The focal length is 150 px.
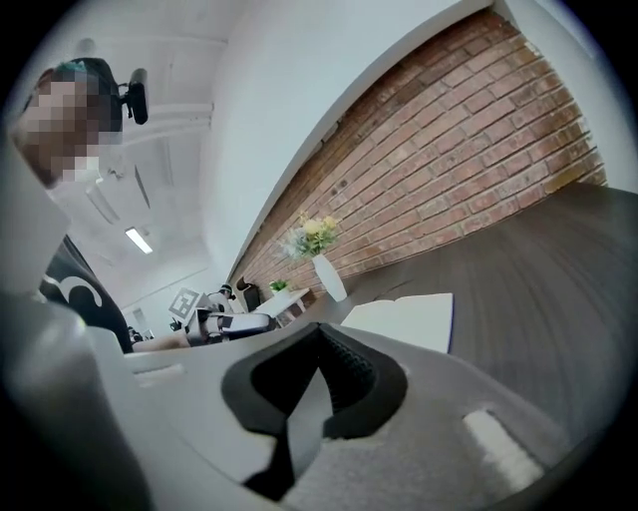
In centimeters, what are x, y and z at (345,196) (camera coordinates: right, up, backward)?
(12.5, 27.9, -70.0)

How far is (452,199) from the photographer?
1.363ft

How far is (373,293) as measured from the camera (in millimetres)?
502

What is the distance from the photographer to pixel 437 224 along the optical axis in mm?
482

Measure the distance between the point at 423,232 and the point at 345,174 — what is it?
425mm

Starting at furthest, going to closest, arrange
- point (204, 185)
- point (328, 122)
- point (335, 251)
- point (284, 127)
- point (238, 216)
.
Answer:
point (204, 185) → point (238, 216) → point (335, 251) → point (284, 127) → point (328, 122)

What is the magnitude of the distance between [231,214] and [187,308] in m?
1.461

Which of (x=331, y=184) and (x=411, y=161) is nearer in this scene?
(x=411, y=161)

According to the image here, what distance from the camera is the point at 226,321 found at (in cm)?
21.5

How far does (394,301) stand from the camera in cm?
37.2

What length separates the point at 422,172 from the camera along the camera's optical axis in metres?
0.449

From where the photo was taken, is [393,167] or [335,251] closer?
[393,167]

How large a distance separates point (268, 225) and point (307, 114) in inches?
35.91

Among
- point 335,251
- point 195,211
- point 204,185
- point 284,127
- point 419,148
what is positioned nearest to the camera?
point 419,148

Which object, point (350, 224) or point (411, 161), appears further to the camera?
point (350, 224)

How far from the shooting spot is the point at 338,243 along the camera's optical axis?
0.839 meters

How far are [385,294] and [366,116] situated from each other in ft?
2.268

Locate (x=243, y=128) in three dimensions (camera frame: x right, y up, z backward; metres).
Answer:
(-0.512, 0.848, -0.783)

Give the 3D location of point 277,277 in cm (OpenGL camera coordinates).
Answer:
(-43.8, -25.2, -153.3)

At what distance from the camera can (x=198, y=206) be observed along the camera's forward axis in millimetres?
2592

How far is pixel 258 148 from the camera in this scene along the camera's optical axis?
30.11 inches

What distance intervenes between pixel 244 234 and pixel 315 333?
4.775ft

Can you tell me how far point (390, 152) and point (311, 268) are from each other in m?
0.850
